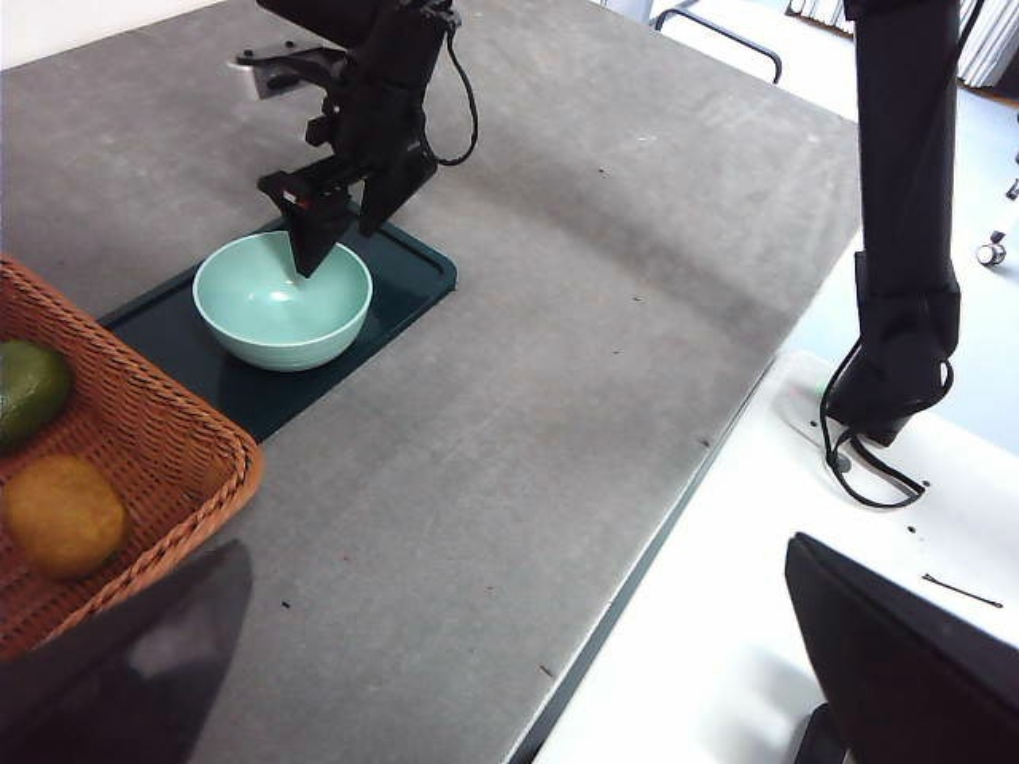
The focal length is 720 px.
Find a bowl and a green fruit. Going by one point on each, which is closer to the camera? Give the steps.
Bowl: pixel (277, 319), depth: about 56.1 cm
Green fruit: pixel (37, 378), depth: about 43.8 cm
Compare the depths: 43.8 < 56.1
Closer: green fruit
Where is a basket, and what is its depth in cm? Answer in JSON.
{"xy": [182, 465], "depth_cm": 44.8}
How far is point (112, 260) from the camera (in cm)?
58.6
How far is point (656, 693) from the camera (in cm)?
42.8
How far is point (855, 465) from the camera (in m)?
0.56
